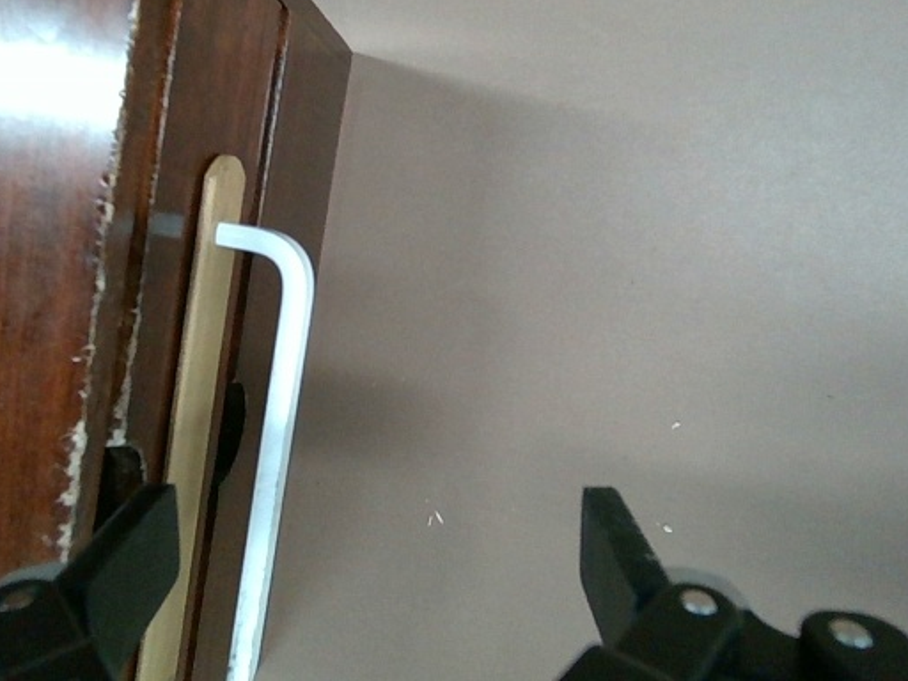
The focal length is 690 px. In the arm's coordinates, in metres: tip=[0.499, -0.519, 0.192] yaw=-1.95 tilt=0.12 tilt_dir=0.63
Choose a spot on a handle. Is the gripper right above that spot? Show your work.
Handle: at (281, 399)
Where the gripper would land: (442, 369)
Gap right in the image ≈ -0.039 m
Gap up in the image ≈ 0.019 m (as if seen from straight overhead; perspective puts the point's pixel below the landing spot)
Image right, in the arm's axes = (cos(yaw), sin(yaw)) = (cos(-1.95), sin(-1.95)) = (-0.370, -0.929)
Image up, in the arm's axes = (-sin(yaw), cos(yaw)) = (0.929, -0.370)
Move = gap right · image right + gap up · image up = -0.039 · (-0.370, -0.929) + 0.019 · (0.929, -0.370) = (0.032, 0.029) m
Goal = tip + move = (0.499, -0.519) + (0.032, 0.029) = (0.531, -0.490) m
Distance to move = √(0.032² + 0.029²) = 0.043 m
Lined up (within 0.02 m)? 0.043 ≥ 0.02, so no
